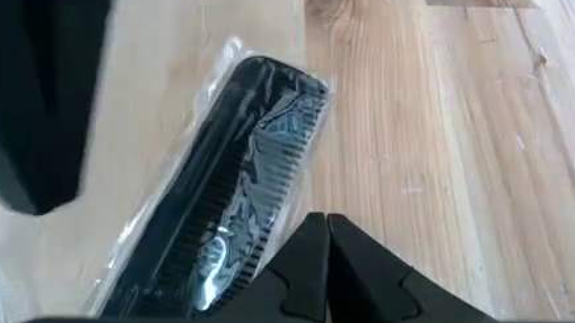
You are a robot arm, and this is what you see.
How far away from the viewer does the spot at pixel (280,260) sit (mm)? 77 millimetres, roughly.
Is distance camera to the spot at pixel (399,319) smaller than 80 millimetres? yep
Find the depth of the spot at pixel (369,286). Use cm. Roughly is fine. Close to 7 centimetres.
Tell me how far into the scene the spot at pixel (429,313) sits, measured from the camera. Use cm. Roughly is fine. Maybe 6 centimetres.
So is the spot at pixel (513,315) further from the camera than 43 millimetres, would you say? yep
